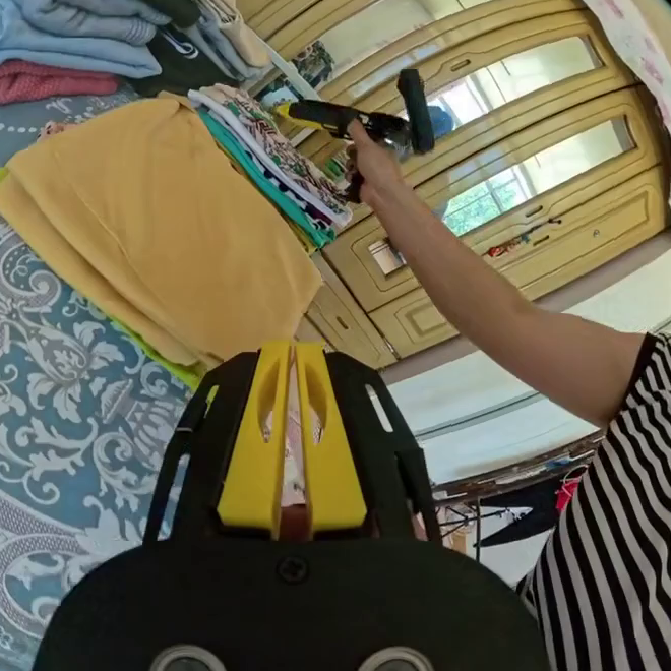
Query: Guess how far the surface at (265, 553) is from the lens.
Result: 46 millimeters
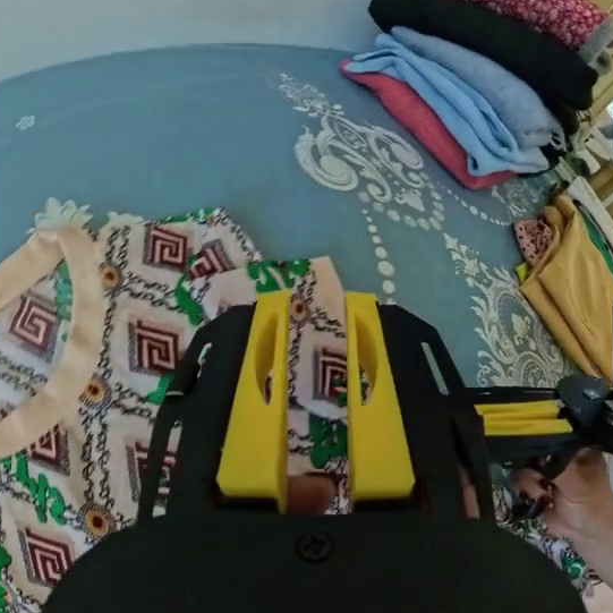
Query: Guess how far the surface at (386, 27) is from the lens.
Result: 401 millimeters
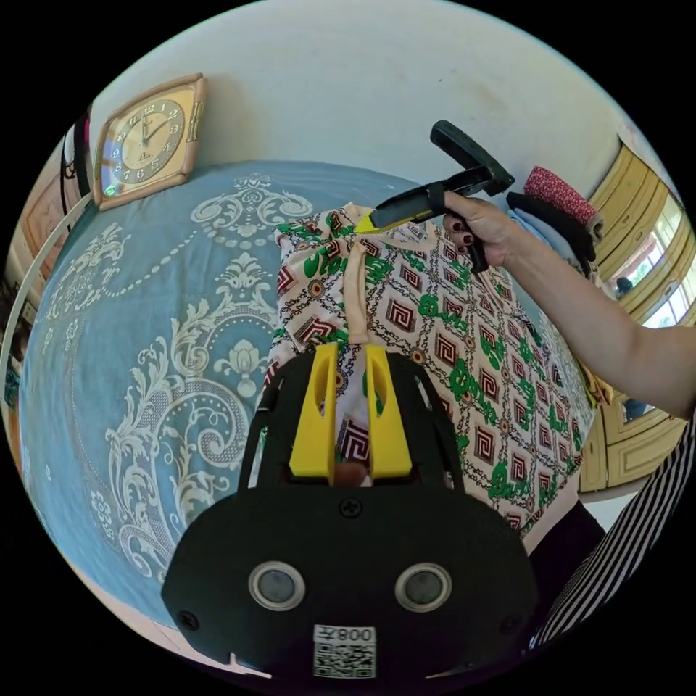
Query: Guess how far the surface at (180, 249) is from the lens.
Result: 214 millimeters
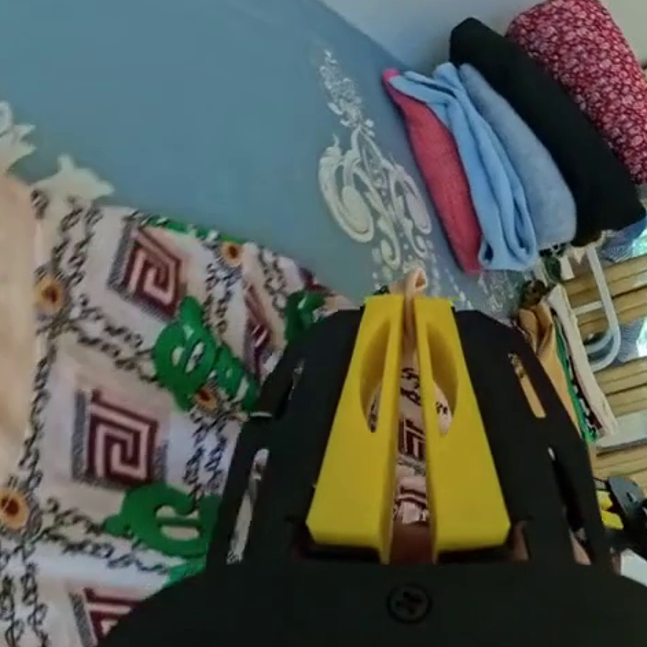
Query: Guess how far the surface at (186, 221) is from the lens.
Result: 191 millimeters
